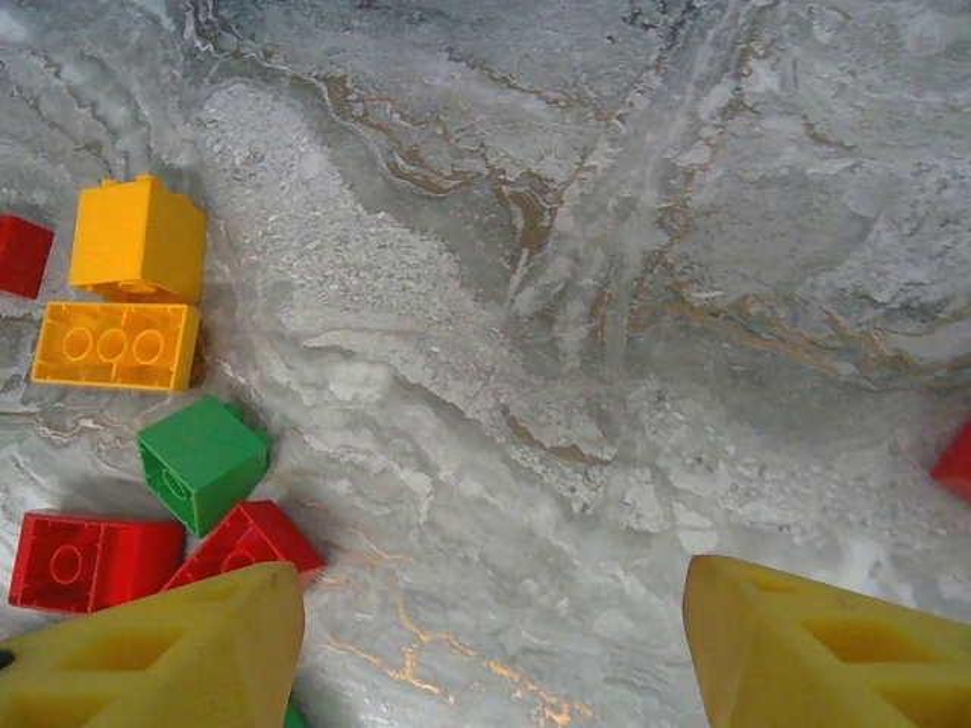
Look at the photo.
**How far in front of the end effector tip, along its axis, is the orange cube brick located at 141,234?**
Approx. 5.6 inches

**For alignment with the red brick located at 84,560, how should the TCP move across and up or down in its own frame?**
5.6 inches left; 3.0 inches down

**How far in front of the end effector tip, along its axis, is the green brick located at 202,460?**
Approx. 3.8 inches

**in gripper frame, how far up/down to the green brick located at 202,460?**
1.6 inches down

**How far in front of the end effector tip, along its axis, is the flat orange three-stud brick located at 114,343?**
Approx. 5.3 inches

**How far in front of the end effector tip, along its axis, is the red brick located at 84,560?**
Approx. 3.4 inches

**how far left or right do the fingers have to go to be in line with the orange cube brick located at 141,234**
4.9 inches left

